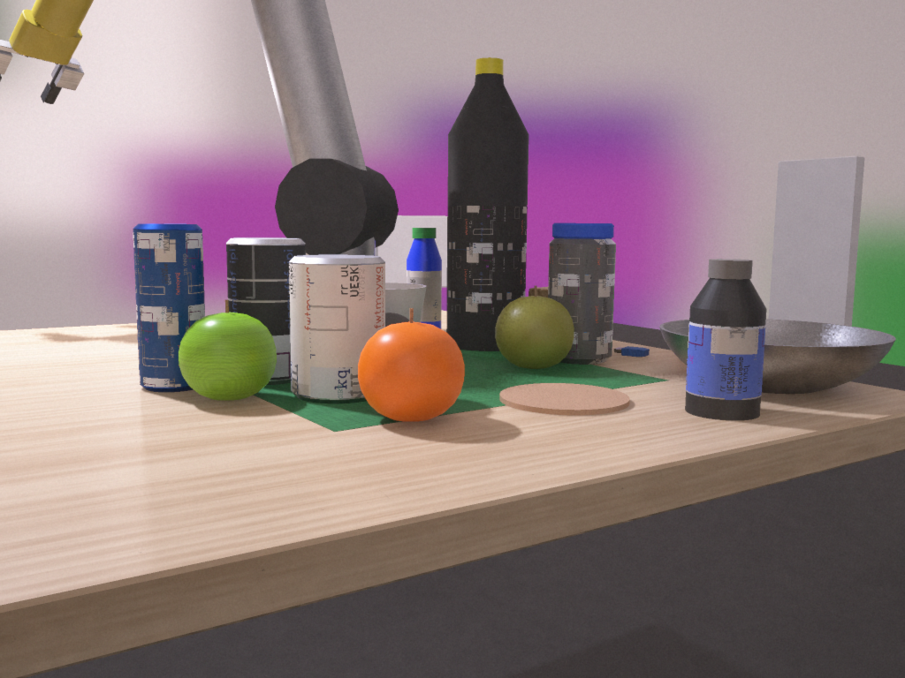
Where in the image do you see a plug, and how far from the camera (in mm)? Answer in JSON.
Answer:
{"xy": [633, 351], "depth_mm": 862}

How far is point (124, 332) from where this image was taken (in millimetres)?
1012

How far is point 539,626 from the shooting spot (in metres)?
1.711

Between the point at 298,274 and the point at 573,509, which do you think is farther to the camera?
the point at 298,274

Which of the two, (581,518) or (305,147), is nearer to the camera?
(581,518)

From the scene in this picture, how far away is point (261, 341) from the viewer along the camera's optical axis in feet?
2.018

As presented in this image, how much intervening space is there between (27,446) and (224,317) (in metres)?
0.165

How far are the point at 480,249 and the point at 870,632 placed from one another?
53.81 inches

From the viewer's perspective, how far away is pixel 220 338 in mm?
599

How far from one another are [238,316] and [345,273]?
3.50 inches

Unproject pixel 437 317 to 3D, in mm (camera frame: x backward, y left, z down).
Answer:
(-1029, 19, -27)

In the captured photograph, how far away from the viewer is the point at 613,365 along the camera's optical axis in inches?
31.91

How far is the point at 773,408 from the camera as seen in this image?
0.625 m

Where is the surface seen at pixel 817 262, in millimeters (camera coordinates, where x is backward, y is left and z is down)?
(-2876, -1276, -267)

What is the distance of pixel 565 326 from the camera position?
0.756 metres

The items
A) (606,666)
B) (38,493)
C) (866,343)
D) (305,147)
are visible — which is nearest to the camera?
(38,493)

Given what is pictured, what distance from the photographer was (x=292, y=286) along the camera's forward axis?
625 millimetres

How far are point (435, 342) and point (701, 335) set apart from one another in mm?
193
